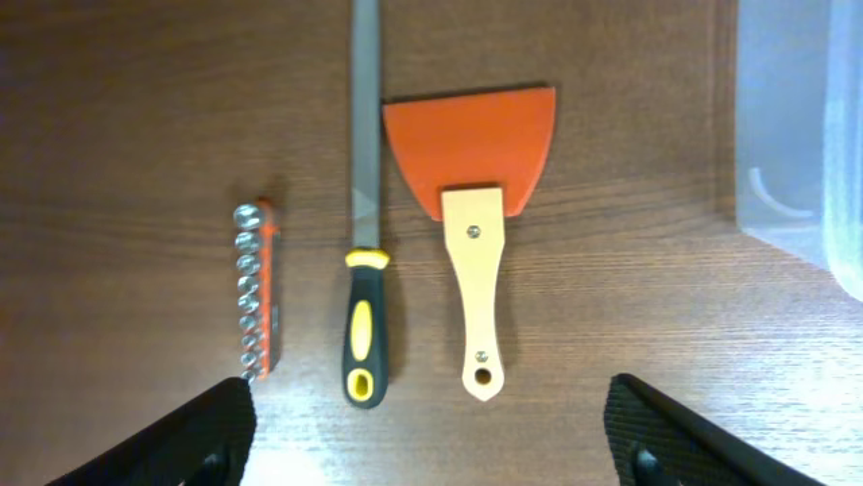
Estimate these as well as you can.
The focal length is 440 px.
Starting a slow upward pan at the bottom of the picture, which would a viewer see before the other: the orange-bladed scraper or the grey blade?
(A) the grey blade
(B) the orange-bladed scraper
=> B
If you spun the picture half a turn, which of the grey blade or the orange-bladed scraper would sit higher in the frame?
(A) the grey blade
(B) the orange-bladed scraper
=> B
